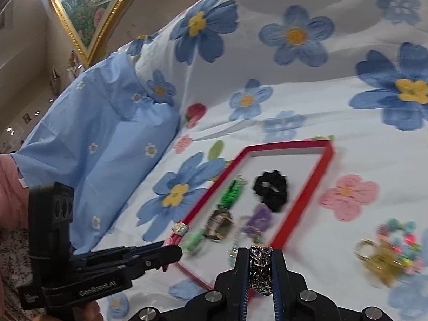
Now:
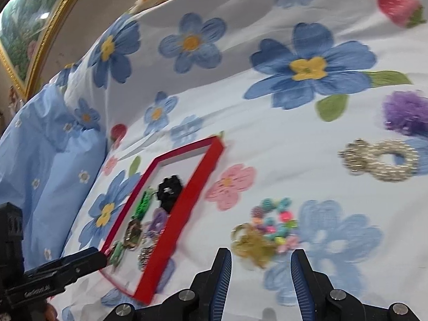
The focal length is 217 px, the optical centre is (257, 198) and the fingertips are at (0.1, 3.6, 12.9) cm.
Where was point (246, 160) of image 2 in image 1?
[361, 173]
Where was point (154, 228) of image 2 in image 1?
[253, 224]
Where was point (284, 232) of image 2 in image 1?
[411, 254]
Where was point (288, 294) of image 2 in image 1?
[410, 313]
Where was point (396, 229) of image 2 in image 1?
out of view
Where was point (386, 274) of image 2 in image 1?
out of view
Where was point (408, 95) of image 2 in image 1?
out of view
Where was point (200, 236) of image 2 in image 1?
[316, 243]
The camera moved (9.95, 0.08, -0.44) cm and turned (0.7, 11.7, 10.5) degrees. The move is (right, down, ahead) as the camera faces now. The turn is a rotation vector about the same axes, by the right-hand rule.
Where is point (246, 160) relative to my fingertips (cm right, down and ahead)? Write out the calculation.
Same point in image 1: (361, 173)
Lens distortion: too large to triangulate
Depth ≈ 30.7 cm
Right of the camera = (x - centre x) * depth / focal length = (246 - 257) * 30.7 / 217 = -1.6 cm
Down from the camera = (y - centre y) * depth / focal length = (160 - 198) * 30.7 / 217 = -5.4 cm
From the fingertips = (right, down, depth) - fingertips = (-1.6, -5.4, 30.7) - (0.1, 3.6, 12.9) = (-1.7, -9.0, 17.8) cm
Is that point where the fingertips would close? no
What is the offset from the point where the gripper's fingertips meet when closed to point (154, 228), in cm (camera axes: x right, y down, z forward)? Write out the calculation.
Same point in image 1: (253, 224)
Lens distortion: too large to triangulate
Depth ≈ 30.7 cm
Right of the camera ≈ -16.0 cm
Down from the camera ≈ 4.7 cm
From the fingertips = (right, down, depth) - fingertips = (-16.0, 4.7, 30.7) - (0.1, 3.6, 12.9) = (-16.1, 1.1, 17.8) cm
Is that point where the fingertips would close? no
